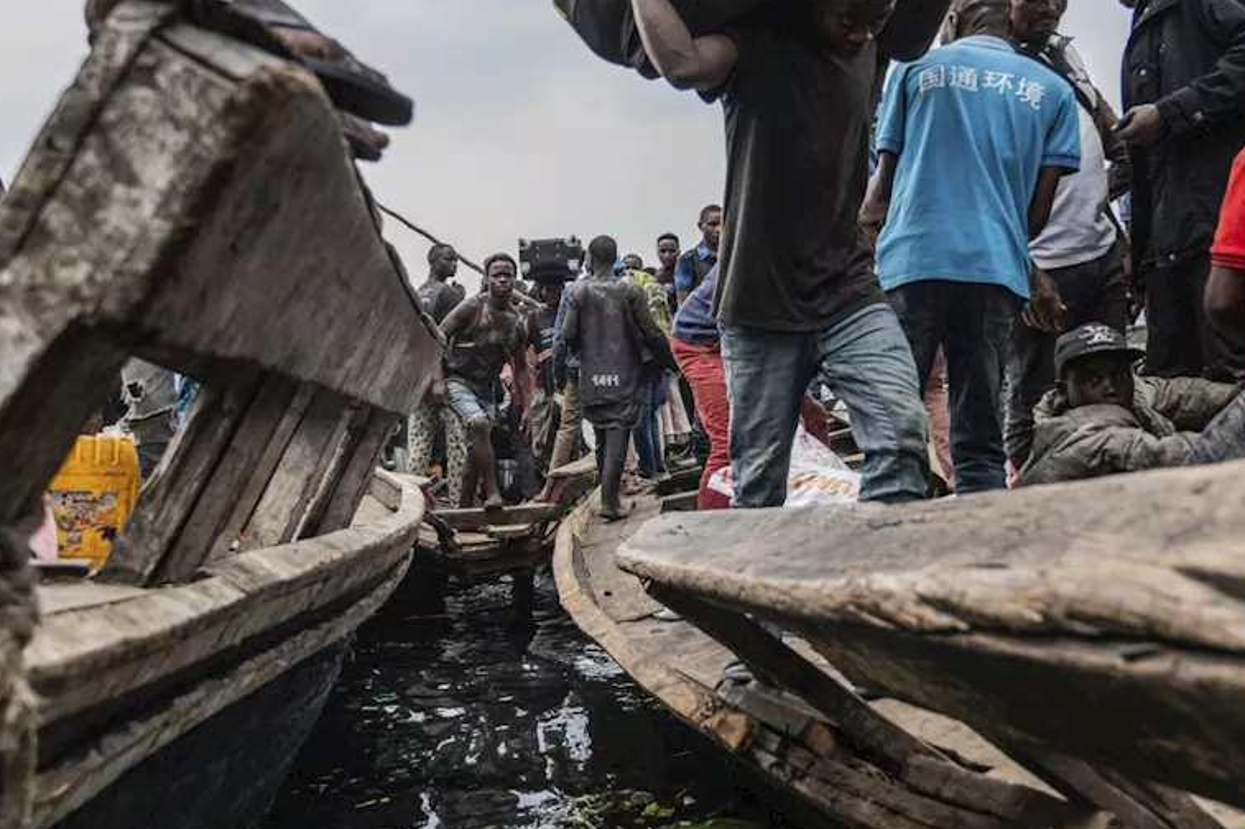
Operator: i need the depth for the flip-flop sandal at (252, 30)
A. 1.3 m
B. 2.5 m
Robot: A. 1.3 m
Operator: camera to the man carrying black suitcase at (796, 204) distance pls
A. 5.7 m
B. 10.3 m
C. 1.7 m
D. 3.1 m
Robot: D. 3.1 m
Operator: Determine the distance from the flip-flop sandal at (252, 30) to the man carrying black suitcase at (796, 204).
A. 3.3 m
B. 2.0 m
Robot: B. 2.0 m
